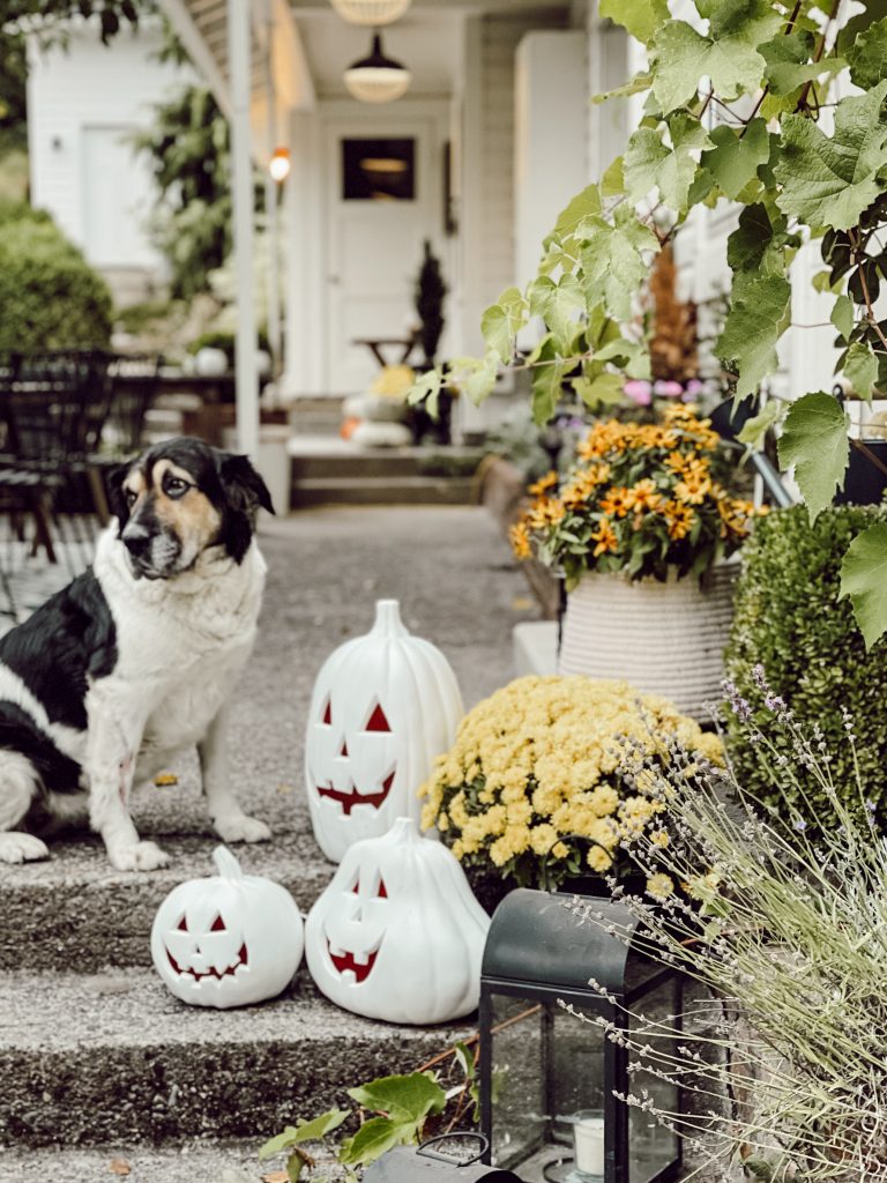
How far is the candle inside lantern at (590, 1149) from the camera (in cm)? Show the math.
Edges: (590, 1114), (590, 1177)
Physical size: about 10.8 cm
Size in pixels = 1177 - 1114 = 63 px
Focal length: about 1620 px
Distance = focal length * physical size / size in pixels = 1620 * 10.8 / 63 = 277.7 cm
